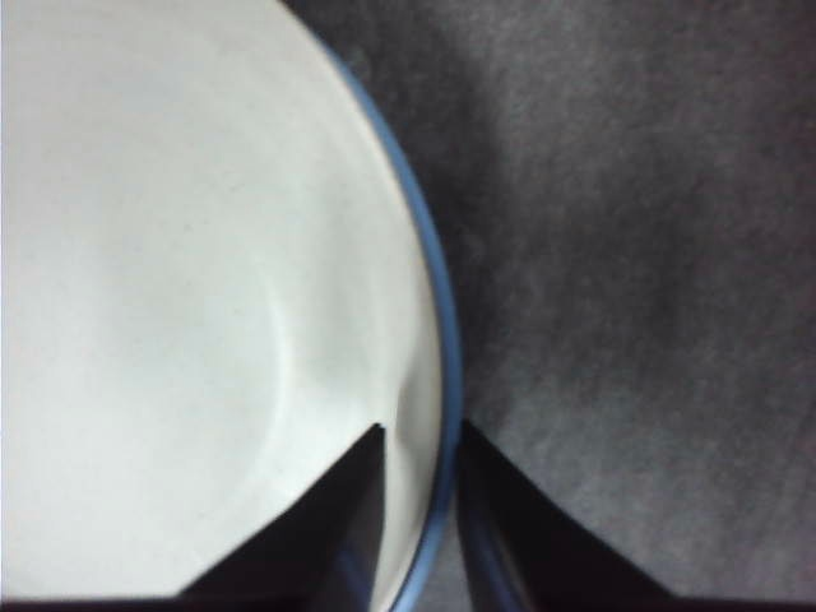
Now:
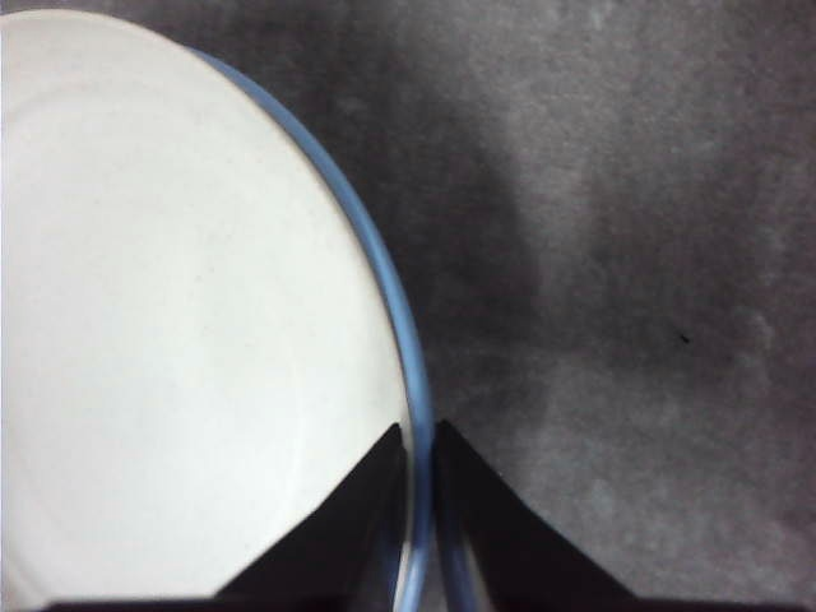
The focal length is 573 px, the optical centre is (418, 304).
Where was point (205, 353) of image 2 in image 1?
out of view
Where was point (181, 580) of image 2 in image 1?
out of view
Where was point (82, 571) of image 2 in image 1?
out of view
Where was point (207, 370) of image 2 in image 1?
out of view
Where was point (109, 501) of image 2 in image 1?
out of view
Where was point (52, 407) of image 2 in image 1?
out of view
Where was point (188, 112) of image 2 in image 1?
out of view
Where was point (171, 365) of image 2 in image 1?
out of view
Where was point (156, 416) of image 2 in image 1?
out of view
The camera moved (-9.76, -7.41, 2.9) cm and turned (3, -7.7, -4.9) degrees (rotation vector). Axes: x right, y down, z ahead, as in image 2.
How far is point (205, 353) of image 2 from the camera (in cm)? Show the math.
Same point in image 1: out of view, so can't triangulate
Depth ~ 15.4 cm
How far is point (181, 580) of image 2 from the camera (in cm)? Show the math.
Same point in image 1: out of view, so can't triangulate
Depth ~ 16.1 cm
